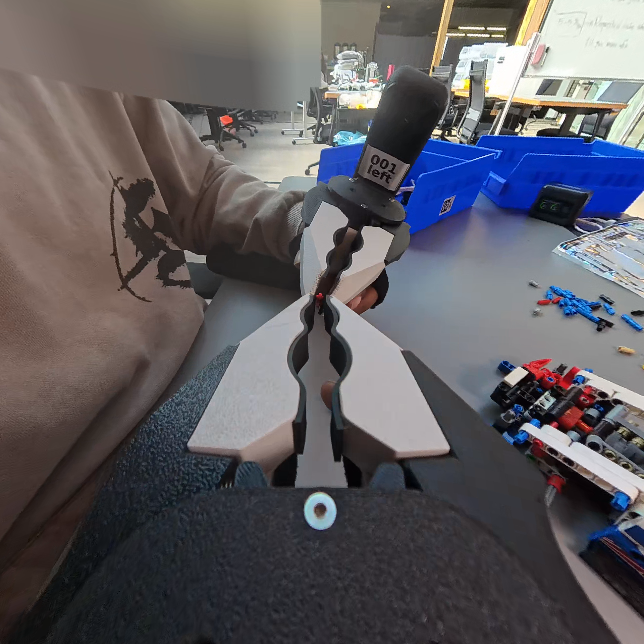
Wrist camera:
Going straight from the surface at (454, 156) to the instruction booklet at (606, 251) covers 33.7 centimeters.
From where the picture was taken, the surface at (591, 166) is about 51.1 centimeters away.
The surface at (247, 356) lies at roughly 9.2 centimeters from the camera.
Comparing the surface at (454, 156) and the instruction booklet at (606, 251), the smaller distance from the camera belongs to the instruction booklet at (606, 251).
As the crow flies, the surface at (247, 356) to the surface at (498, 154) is 65.2 centimeters.
